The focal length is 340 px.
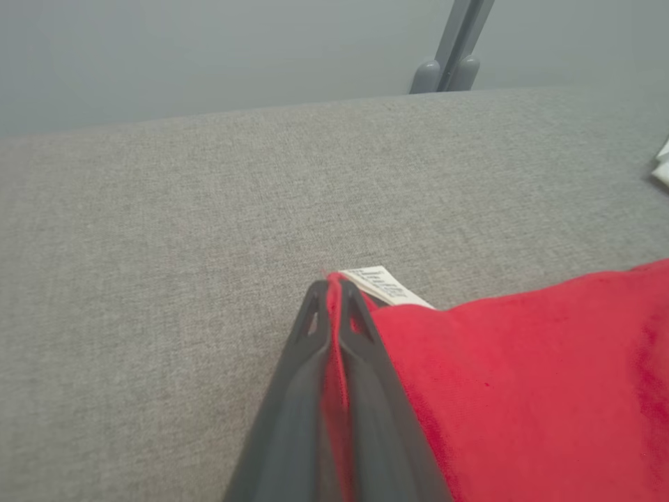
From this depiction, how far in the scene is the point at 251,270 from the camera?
0.437 feet

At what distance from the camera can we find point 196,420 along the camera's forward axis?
99 mm

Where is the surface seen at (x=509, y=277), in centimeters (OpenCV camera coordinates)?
(7.7, 1.2, 14.9)

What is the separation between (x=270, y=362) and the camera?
113 millimetres

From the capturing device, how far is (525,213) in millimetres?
176

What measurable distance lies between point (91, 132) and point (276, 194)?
10.4 centimetres

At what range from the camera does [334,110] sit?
8.50 inches

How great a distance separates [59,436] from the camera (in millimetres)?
92

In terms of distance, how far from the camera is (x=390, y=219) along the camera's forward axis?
16.0 centimetres

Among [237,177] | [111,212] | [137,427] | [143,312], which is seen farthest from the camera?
[237,177]

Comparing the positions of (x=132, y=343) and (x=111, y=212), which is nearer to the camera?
(x=132, y=343)

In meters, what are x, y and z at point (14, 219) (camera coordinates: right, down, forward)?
(-0.128, -0.013, 0.134)

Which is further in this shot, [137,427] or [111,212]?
[111,212]

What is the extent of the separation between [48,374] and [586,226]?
0.242 m

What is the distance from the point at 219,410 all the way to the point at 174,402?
1.4 centimetres

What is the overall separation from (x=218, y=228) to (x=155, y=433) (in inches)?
3.11

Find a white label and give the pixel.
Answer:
(385, 286)

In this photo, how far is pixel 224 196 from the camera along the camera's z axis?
0.510 ft
